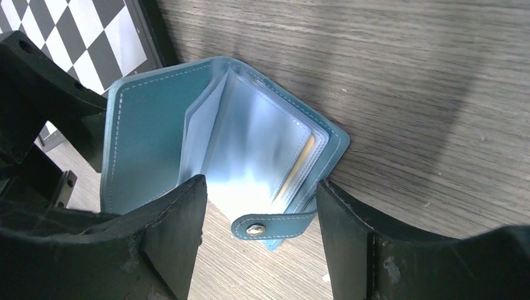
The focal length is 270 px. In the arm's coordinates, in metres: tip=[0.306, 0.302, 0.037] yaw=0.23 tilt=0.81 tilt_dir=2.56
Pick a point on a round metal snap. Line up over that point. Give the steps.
Round metal snap: pixel (256, 229)
Where the gripper would land: (272, 174)
Gap right in the picture ≈ 0.009 m, after correcting for the viewing angle (in raw pixels, the point is left of the landing spot)
Gap up in the picture ≈ -0.019 m
Picture right, in the arm's axes = (cos(yaw), sin(yaw)) = (cos(0.23), sin(0.23)) = (0.974, 0.228)
Picture up, in the arm's axes = (-sin(yaw), cos(yaw)) = (-0.228, 0.974)
Move = gap right × picture right + gap up × picture up = 0.009 × (0.974, 0.228) + (-0.019) × (-0.228, 0.974) = (0.013, -0.016) m
Target = tip + move = (0.306, 0.302) + (0.013, -0.016) = (0.319, 0.286) m
Distance to move = √(0.013² + (-0.016)²) = 0.021 m
Lined up already (within 0.02 m)? 0.021 ≥ 0.02, so no
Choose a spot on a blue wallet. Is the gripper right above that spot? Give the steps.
Blue wallet: pixel (203, 119)
Where the gripper would land: (272, 174)
Gap right in the picture ≈ -0.033 m
Gap up in the picture ≈ 0.032 m
Picture right, in the arm's axes = (cos(yaw), sin(yaw)) = (cos(0.23), sin(0.23)) = (0.974, 0.228)
Picture up, in the arm's axes = (-sin(yaw), cos(yaw)) = (-0.228, 0.974)
Move = gap right × picture right + gap up × picture up = -0.033 × (0.974, 0.228) + 0.032 × (-0.228, 0.974) = (-0.039, 0.024) m
Target = tip + move = (0.306, 0.302) + (-0.039, 0.024) = (0.267, 0.326) m
Distance to move = √((-0.039)² + 0.024²) = 0.046 m
Lined up (within 0.02 m)? 0.046 ≥ 0.02, so no
